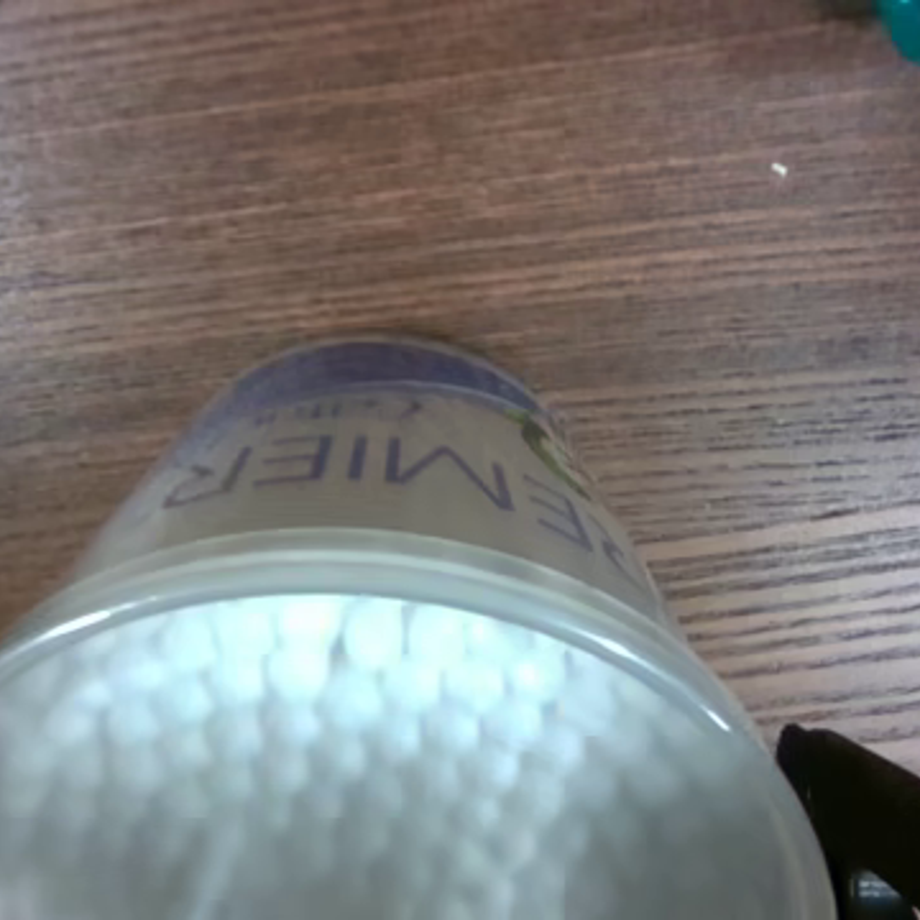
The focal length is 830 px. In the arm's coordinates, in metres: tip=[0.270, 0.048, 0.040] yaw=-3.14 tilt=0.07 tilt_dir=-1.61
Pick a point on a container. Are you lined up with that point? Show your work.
Container: pixel (353, 704)
Going straight down, the gripper lands at: (393, 548)
Offset right in the picture ≈ -0.003 m
Offset up in the picture ≈ 0.026 m (measured parallel to the ground, though from here the point appears below the landing spot)
Picture right, in the arm's axes = (cos(yaw), sin(yaw)) = (cos(-3.14), sin(-3.14)) = (-1.000, -0.002)
Picture up, in the arm's axes = (-sin(yaw), cos(yaw)) = (0.002, -1.000)
Move = offset right × picture right + offset up × picture up = -0.003 × (-1.000, -0.002) + 0.026 × (0.002, -1.000) = (0.003, -0.026) m
Goal = tip + move = (0.270, 0.048) + (0.003, -0.026) = (0.273, 0.022) m
Distance to move = √(0.003² + (-0.026)²) = 0.026 m
Lined up (within 0.02 m)? 0.026 ≥ 0.02, so no
